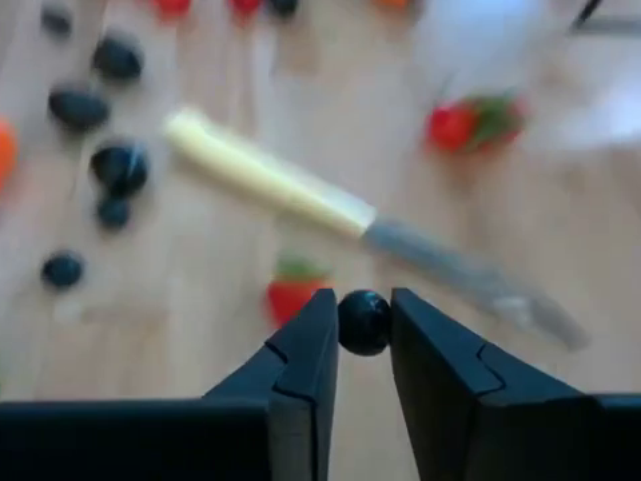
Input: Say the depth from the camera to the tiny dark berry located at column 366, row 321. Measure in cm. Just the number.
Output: 10.1
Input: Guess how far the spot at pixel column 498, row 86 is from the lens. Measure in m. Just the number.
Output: 0.274
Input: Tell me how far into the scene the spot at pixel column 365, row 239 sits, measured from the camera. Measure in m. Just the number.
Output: 0.201
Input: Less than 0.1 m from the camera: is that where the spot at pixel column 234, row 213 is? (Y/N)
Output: N
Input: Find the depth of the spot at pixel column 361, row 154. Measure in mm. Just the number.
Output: 231
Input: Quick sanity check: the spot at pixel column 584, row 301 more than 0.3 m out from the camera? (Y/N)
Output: N
